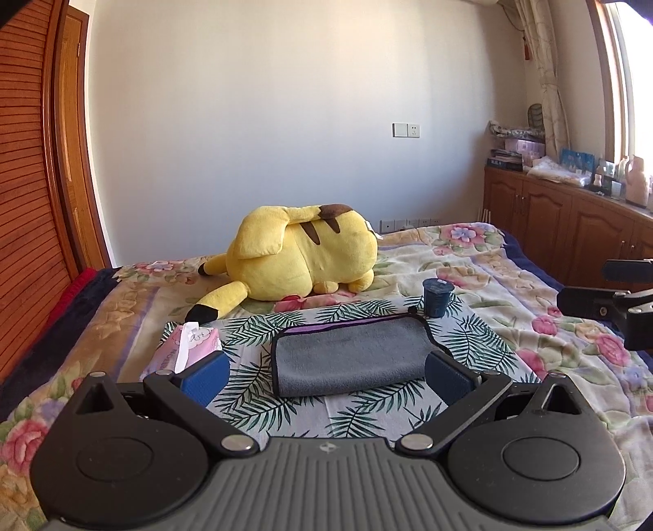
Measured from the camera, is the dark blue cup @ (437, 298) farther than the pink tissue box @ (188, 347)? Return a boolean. True
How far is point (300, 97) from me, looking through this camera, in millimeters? 1416
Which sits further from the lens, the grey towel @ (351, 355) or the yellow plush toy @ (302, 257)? yellow plush toy
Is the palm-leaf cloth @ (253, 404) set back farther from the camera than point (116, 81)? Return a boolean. False
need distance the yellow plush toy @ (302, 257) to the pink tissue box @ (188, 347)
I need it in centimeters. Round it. 36
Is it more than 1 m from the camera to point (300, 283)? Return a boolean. False
